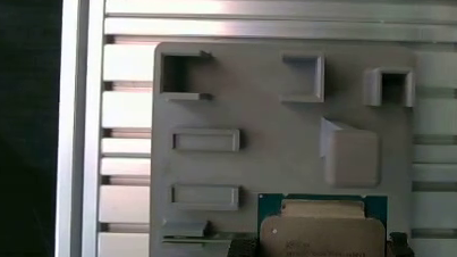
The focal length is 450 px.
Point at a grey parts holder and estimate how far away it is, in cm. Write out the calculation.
Pixel: (244, 143)
Edges: (152, 166), (411, 170)
Apparent size = √((411 − 152)² + (170 − 166)²) = 259 px
Real size ≈ 21.7 cm
Depth = focal length × real size / apparent size = 450 × 21.7 / 259 = 37.7 cm
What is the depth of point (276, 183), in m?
0.375
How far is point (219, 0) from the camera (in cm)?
38.7
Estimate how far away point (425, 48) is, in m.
0.388
